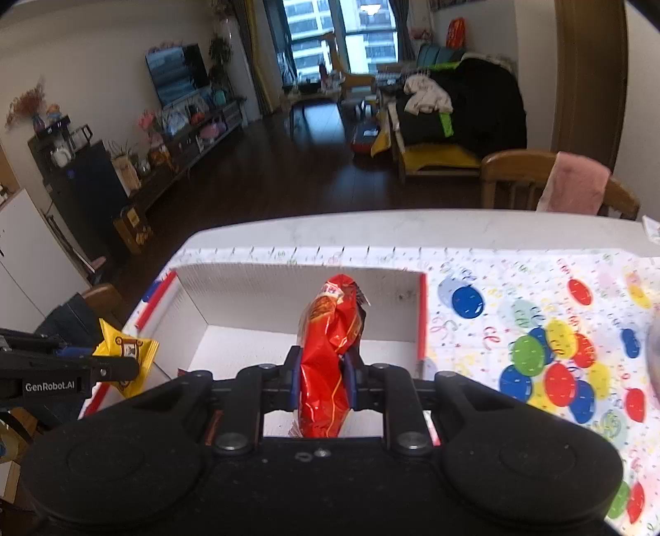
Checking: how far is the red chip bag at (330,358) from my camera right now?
Looks like 4.8 in.
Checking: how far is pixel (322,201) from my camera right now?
Looks like 79.2 in.
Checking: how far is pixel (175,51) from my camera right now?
Looks like 101.2 in.
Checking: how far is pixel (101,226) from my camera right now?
Looks like 69.9 in.
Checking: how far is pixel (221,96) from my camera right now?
Looks like 137.0 in.
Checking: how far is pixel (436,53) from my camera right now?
Looks like 97.8 in.
